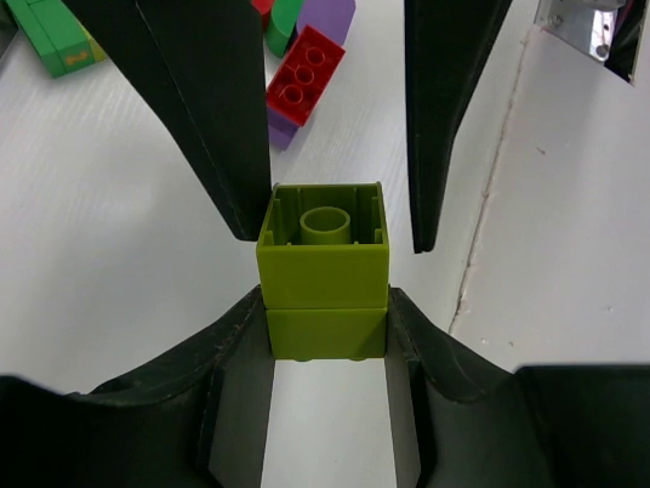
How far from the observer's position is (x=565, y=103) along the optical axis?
0.440 meters

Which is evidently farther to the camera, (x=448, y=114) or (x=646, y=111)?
(x=646, y=111)

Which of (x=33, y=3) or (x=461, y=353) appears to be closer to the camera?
(x=461, y=353)

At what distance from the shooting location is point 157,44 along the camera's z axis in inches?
3.42

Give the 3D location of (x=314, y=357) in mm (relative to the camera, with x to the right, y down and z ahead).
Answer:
(-3, 32, 135)

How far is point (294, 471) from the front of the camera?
335mm

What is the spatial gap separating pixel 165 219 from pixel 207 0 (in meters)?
0.247

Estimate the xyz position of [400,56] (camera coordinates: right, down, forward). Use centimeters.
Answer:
(6.5, -16.0, 39.9)

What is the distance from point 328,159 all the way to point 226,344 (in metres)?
0.285

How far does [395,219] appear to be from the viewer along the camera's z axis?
1.244 feet

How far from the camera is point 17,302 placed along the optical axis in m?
0.301

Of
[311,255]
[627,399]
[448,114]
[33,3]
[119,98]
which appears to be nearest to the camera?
[627,399]

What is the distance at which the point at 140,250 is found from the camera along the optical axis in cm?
32.4

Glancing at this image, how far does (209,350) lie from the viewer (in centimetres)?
9.6

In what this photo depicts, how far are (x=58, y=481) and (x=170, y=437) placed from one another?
0.058 ft

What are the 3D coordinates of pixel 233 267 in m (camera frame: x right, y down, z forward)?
(-0.064, 0.017, 0.340)

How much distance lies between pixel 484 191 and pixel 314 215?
314 millimetres

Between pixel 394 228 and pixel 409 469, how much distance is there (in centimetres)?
29.9

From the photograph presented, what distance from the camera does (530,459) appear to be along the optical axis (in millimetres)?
38

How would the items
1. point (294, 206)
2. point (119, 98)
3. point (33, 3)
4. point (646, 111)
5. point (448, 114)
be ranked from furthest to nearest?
1. point (646, 111)
2. point (119, 98)
3. point (33, 3)
4. point (294, 206)
5. point (448, 114)

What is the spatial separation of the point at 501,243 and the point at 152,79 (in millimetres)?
360

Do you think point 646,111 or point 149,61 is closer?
point 149,61

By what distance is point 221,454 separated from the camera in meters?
0.084
